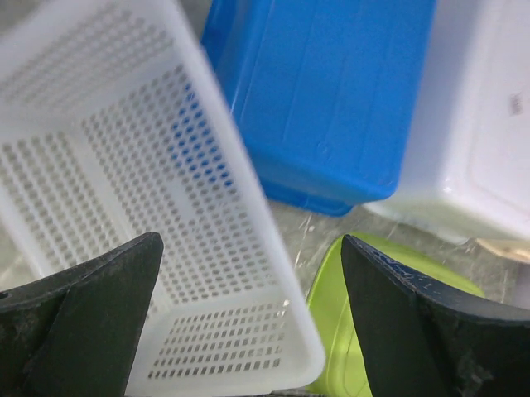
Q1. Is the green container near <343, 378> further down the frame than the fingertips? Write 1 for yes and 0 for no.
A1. 1.

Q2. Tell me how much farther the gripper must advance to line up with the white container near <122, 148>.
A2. Close to 20.7 cm.

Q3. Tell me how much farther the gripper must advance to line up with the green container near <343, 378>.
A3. Close to 2.0 cm.

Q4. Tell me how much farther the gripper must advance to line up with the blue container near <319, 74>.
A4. Close to 26.6 cm.

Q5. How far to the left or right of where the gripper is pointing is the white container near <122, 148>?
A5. Something like 17.0 cm to the left.

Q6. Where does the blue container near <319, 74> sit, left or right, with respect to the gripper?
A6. Should be right.

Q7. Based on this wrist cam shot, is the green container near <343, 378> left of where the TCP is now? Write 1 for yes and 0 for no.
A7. 0

